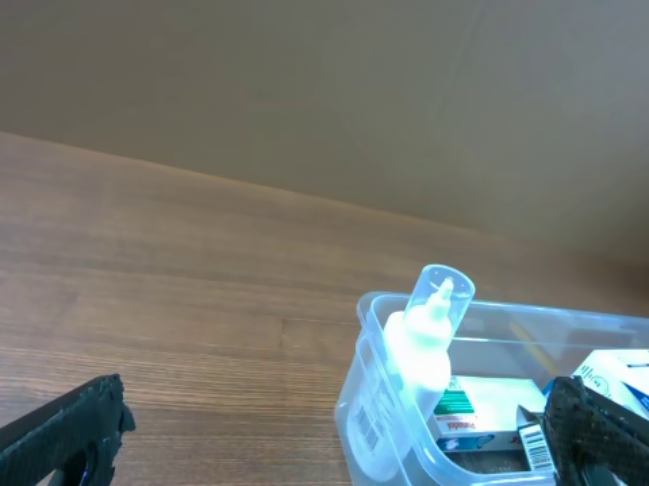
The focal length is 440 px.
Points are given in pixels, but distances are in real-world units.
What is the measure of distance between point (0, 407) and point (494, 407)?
31.8 centimetres

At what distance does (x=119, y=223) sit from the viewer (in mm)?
442

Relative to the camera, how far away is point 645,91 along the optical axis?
61.5cm

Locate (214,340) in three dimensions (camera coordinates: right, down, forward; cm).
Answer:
(-8.5, 7.6, 34.3)

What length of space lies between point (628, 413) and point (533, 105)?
2.060ft

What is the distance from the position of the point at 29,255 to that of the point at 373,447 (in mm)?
313

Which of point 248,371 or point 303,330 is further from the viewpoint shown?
point 303,330

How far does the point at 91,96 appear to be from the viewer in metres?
0.529

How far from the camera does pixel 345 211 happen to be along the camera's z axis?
624 millimetres

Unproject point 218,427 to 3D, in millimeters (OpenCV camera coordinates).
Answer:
(-67, 117, 280)

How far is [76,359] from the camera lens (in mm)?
293

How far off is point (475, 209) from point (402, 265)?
8.99 inches

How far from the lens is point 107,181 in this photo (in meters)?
0.506

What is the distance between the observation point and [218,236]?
18.58 inches

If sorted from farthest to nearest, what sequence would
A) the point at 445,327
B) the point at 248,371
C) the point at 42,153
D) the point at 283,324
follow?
the point at 42,153 > the point at 283,324 > the point at 248,371 > the point at 445,327

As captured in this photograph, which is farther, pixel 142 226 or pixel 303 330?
pixel 142 226

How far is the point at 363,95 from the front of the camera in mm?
569

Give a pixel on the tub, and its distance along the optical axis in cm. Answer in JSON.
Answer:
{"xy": [371, 397], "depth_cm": 25.7}
